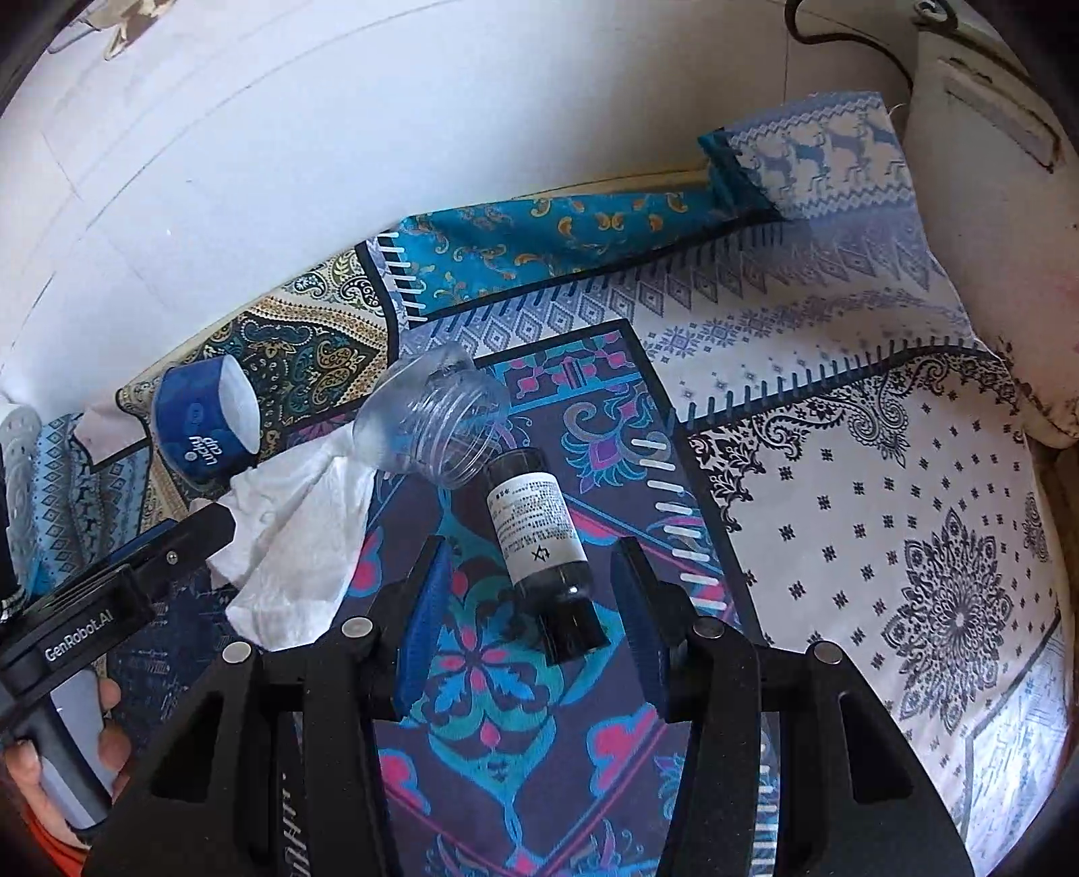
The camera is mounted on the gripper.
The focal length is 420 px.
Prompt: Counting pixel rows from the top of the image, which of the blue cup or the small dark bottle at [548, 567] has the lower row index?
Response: the blue cup

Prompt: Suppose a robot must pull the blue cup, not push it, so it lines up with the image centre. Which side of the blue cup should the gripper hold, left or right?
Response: right

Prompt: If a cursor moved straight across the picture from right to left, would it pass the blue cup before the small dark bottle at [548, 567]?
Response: no

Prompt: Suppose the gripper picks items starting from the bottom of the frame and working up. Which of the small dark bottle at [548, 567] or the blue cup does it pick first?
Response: the small dark bottle

